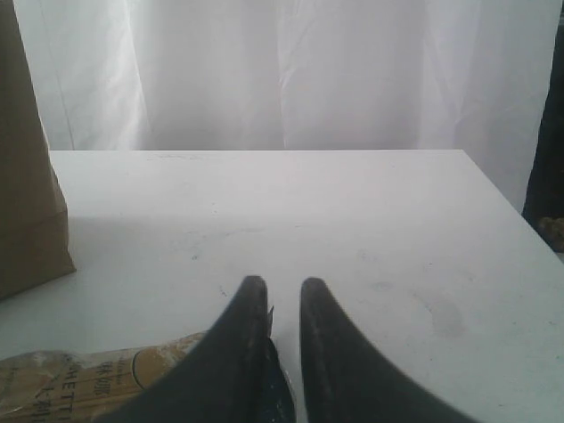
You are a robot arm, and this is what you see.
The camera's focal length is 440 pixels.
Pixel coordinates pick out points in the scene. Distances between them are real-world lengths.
<question>How far is it from point (502, 253) over to point (123, 264)?</question>
<answer>About 40.8 cm.</answer>
<question>Point (502, 253): more than 60 cm from the lens or not?</question>
<answer>No.</answer>
<question>Need depth of point (246, 131) from the camera.</question>
<answer>About 79.0 cm.</answer>
<question>Order point (482, 369) and point (392, 189) by distance to the camera: which is closest?</question>
<answer>Point (482, 369).</answer>
<question>Point (123, 264) is how far from the camera?</question>
<answer>About 48.1 cm.</answer>
